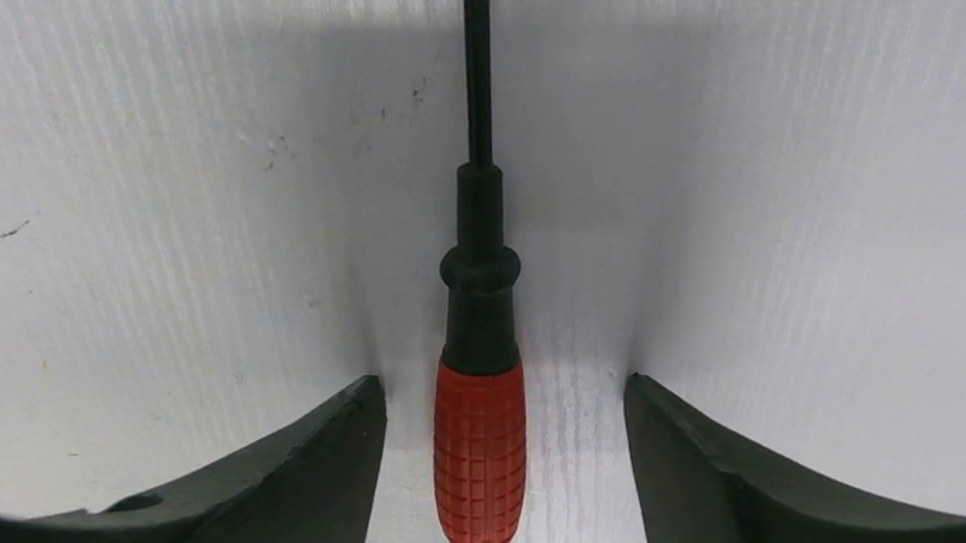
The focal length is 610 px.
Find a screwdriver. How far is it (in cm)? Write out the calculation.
Pixel: (478, 375)
Edges: (442, 263), (519, 263)
Size in the image = 519 - 442 = 77 px
True size: about 1.6 cm
Distance from the camera = focal length * true size / size in the image = 610 * 1.6 / 77 = 12.7 cm
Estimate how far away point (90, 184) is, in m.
0.123
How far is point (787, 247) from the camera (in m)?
0.131
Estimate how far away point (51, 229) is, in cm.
12.8
